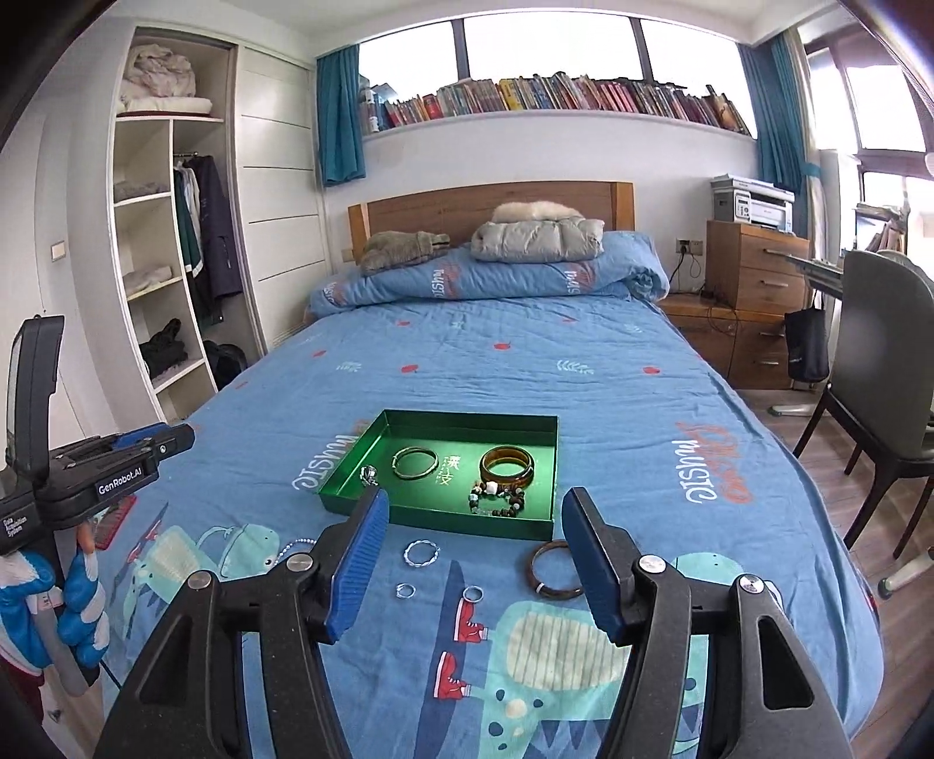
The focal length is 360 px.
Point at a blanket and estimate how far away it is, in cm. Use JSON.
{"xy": [584, 374], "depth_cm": 76.4}
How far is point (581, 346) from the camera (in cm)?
92.1
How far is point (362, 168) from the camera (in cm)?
165.4
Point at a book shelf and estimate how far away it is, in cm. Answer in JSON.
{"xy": [555, 97], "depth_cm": 137.1}
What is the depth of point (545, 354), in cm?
87.4
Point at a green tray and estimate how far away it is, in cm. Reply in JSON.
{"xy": [529, 529], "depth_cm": 37.5}
